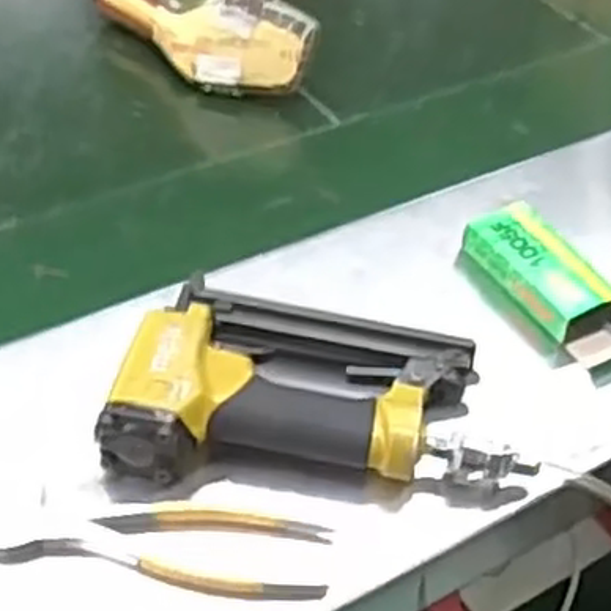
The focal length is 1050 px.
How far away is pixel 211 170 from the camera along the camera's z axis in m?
0.83

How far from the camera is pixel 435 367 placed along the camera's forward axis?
616 mm

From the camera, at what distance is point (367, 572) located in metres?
0.53

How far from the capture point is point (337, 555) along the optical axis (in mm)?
545

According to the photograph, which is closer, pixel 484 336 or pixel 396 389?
pixel 396 389

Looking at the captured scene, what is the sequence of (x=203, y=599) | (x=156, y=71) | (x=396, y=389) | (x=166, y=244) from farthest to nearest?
(x=156, y=71) → (x=166, y=244) → (x=396, y=389) → (x=203, y=599)

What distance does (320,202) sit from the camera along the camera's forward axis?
80.1 centimetres

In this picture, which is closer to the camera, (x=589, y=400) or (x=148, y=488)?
(x=148, y=488)

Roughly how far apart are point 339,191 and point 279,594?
1.225 feet

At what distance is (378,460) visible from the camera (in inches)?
22.10

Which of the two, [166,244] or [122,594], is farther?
[166,244]

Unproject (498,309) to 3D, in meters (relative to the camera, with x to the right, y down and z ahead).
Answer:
(0.127, 0.003, 0.696)

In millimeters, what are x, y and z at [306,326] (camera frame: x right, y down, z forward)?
(1, 13, 632)

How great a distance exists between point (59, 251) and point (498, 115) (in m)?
0.40

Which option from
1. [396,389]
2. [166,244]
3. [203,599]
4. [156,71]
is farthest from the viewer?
[156,71]

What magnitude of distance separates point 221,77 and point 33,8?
236mm

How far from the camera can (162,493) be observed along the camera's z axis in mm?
570

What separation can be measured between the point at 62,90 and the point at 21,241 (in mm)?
219

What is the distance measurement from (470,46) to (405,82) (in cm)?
9.9

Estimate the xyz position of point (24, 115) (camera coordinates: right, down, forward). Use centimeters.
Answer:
(-23.0, -15.4, 88.4)

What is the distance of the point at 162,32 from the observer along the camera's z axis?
928 mm

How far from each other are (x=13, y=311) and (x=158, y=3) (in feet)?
1.12

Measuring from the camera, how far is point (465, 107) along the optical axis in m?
0.93
